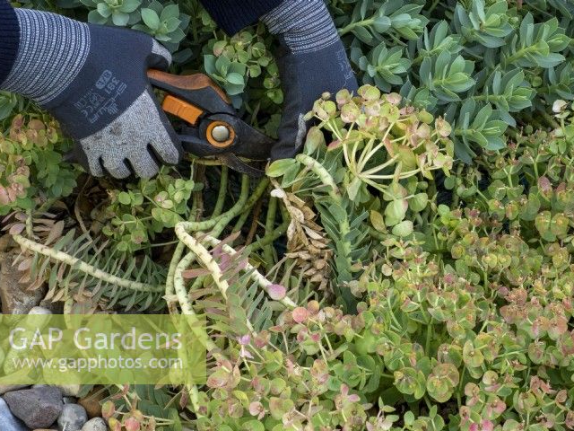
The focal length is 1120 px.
**Question:** To grasp the knitted glove cuff located at <47, 55>, what opening width is needed, in m? Leave out the unit.
**Answer:** 0.083

**Question:** Give me the range from the camera to the pruning shears. Measure in m. Leave out the unit.
**Answer:** 1.109

**Question:** camera to the knitted glove cuff located at <47, 55> distance pls
Measure in m. Leave out the unit.
**Answer:** 1.056

**Question:** For a two-finger grasp, how wide is the gray and blue glove located at <96, 92>, in m? Leave out the unit.
**Answer:** 0.120

**Question:** Estimate how far from the lens the garden pebble located at <36, 405> is. Measure in m. Leave out the unit.
**Answer:** 1.116

**Question:** How wide is the garden pebble located at <36, 405>, for grasping purposes, in m? Leave out the unit.
**Answer:** 0.056

**Question:** How wide is the pruning shears from the gripper's point of view, in m? Leave out the unit.
**Answer:** 0.065

**Question:** Camera distance of the gray and blue glove located at <96, 92>, in m? Leave out the unit.
**Answer:** 1.086

